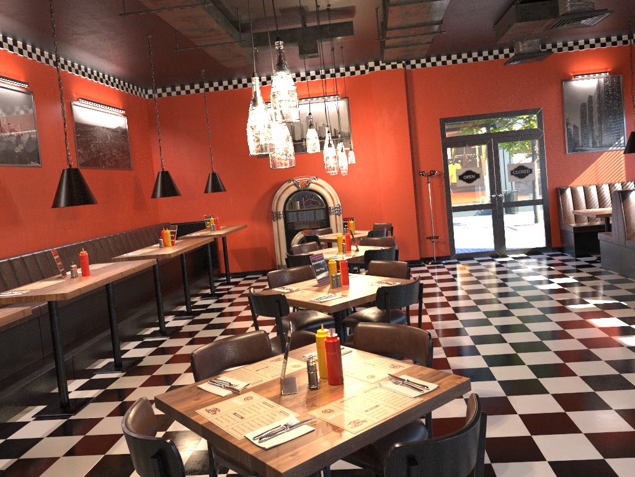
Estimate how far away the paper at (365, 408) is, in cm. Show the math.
Opposite edges: (310, 413), (421, 399)
Physical span ≈ 42.6 cm
Span in pixels = √((421 - 310)² + (413 - 399)²) = 112 px
Focal length ≈ 550 px
Distance = focal length · physical span / span in pixels = 550 · 42.6 / 112 = 209.2 cm
